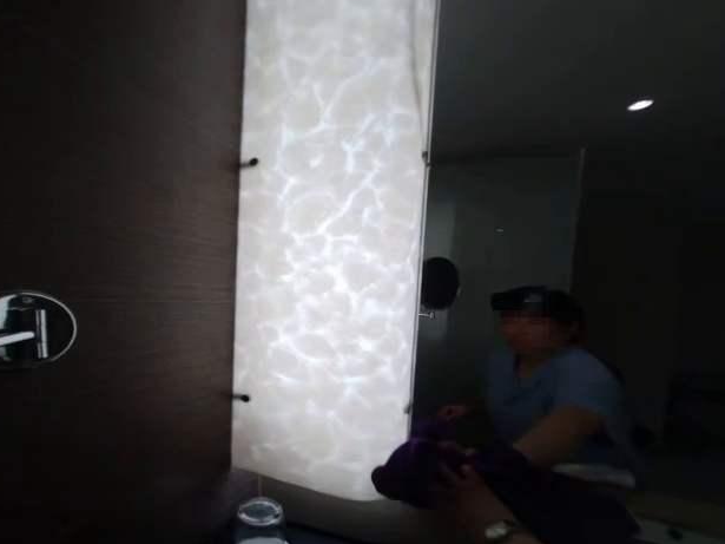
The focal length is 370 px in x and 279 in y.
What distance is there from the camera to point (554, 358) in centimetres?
101.8

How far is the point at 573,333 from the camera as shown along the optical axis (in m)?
1.046

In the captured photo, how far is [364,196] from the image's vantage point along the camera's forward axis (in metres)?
0.522

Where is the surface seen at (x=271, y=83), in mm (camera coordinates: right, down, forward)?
(-138, -363, 584)

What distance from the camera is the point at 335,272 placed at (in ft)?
1.678

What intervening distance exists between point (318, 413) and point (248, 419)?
128mm

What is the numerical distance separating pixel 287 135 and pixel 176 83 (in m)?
0.161

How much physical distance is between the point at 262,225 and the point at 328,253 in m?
0.123

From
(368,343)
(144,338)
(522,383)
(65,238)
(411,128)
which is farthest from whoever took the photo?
(522,383)

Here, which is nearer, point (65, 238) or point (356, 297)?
point (65, 238)

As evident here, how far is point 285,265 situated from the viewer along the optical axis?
0.541 metres

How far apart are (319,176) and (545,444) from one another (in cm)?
70.8

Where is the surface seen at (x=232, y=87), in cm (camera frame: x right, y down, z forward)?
(-19.6, -36.0, 58.0)

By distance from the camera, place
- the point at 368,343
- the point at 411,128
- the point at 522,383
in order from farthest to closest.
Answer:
1. the point at 522,383
2. the point at 411,128
3. the point at 368,343

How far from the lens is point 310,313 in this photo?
51.9 cm

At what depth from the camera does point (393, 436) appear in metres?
0.504

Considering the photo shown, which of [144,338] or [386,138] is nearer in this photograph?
[144,338]

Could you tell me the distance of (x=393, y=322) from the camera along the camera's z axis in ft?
1.678

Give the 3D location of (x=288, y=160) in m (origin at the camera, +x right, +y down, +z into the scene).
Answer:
(-0.110, -0.212, 0.559)

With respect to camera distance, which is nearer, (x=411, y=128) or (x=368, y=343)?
(x=368, y=343)

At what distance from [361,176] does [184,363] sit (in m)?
0.402

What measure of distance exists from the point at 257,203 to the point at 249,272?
0.454 feet

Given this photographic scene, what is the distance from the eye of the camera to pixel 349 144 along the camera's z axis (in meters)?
0.534
